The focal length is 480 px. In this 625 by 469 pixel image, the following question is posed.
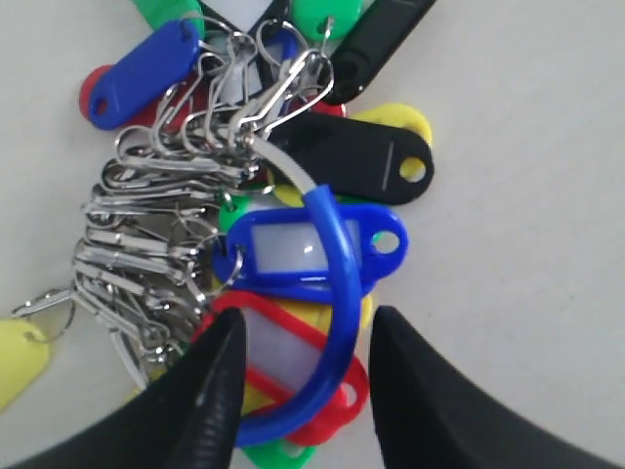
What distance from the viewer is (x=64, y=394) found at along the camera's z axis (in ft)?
0.521

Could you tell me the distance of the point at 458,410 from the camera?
74 mm

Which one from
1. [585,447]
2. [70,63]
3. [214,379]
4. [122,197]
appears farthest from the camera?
[70,63]

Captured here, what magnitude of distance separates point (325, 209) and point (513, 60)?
0.070 m

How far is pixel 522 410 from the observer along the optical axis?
0.405 feet

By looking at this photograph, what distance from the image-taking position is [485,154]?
0.133 meters

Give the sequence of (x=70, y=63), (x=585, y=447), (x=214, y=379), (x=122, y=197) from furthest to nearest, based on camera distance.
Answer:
(x=70, y=63) > (x=122, y=197) > (x=585, y=447) > (x=214, y=379)

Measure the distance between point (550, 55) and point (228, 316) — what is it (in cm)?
10.9

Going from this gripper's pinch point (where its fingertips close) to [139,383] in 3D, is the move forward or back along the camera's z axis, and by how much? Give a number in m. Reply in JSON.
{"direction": "forward", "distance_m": 0.025}

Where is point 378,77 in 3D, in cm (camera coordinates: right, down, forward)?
(2.0, -4.1, 14.3)

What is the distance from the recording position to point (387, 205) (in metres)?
0.137

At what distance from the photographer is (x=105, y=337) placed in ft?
0.515

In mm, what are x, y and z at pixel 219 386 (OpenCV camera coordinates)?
(-16, 31, 86)

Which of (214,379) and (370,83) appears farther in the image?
(370,83)

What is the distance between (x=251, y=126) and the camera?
0.124 metres

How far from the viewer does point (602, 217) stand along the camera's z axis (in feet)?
0.406

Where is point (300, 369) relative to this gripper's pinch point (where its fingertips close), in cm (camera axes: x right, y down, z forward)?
(-0.2, 0.8, 0.4)

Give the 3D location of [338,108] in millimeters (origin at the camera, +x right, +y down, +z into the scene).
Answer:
(8, -31, 141)

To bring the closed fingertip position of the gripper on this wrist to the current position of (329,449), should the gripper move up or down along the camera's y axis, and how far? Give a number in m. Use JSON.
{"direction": "down", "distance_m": 0.034}

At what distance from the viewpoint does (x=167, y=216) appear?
0.147m

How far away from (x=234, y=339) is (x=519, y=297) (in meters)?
0.075

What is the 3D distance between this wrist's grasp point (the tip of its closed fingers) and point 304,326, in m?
0.006

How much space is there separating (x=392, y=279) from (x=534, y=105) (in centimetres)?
6.1

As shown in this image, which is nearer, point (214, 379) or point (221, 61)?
point (214, 379)

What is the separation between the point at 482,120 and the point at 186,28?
91 millimetres

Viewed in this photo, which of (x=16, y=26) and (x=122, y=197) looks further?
(x=16, y=26)

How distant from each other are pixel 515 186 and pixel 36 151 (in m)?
0.159
